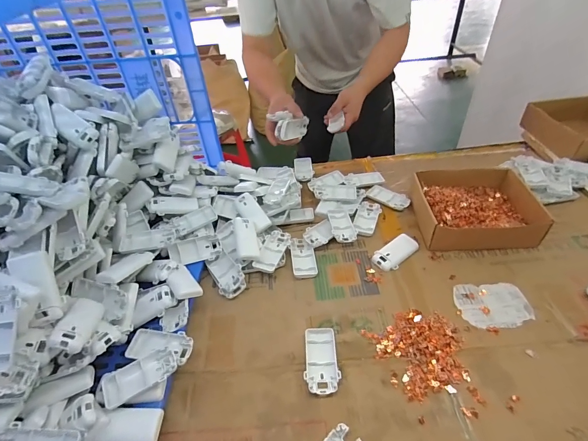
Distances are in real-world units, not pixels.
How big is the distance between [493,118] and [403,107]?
3.605 ft

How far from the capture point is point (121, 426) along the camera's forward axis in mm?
425

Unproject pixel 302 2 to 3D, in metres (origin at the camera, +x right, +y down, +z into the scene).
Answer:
(0.023, -0.599, 0.910)

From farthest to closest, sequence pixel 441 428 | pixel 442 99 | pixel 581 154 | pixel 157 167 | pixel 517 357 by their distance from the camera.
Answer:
pixel 442 99 > pixel 581 154 > pixel 157 167 > pixel 517 357 > pixel 441 428

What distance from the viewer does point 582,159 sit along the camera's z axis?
76.8cm

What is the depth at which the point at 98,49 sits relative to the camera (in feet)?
2.059

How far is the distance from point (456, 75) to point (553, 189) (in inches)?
80.07

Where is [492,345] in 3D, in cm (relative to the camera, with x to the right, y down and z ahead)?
(29.9, 18.9, 50.1)

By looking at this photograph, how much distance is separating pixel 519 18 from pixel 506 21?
57 millimetres

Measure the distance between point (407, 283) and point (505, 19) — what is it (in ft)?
3.889

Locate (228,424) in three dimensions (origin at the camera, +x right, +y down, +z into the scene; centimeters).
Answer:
(-9.0, 28.1, 45.7)

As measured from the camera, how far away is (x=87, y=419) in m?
0.401

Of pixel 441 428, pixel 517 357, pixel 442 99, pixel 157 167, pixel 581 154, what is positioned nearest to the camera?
pixel 441 428

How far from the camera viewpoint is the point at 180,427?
0.458 meters

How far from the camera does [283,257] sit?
2.094ft

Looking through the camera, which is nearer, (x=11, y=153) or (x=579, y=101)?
(x=11, y=153)

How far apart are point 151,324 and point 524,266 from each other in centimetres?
65.1

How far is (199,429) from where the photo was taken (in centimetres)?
45.6

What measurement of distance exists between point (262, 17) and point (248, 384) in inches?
36.32

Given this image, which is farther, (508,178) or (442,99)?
(442,99)

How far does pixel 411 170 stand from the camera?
0.842m

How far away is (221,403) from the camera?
47.5 centimetres

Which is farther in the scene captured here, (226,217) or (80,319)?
(226,217)
